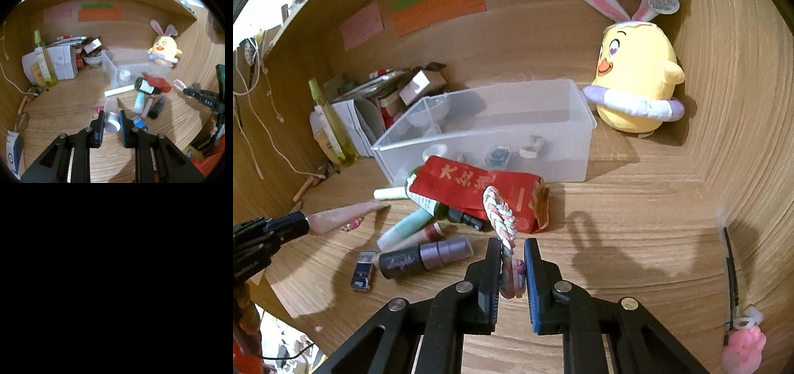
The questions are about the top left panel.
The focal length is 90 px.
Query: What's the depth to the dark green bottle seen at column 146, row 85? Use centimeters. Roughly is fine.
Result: Approximately 23 centimeters.
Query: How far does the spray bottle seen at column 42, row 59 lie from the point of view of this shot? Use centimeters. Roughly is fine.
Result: Approximately 20 centimeters.
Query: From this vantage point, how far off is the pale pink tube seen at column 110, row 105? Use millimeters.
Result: Approximately 163 millimeters.
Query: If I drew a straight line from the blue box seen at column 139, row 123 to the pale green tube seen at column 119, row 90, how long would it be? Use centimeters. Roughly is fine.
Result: Approximately 11 centimeters.
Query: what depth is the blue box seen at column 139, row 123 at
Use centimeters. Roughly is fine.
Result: Approximately 18 centimeters.
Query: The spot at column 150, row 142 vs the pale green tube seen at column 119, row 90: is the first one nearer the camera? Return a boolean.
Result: True
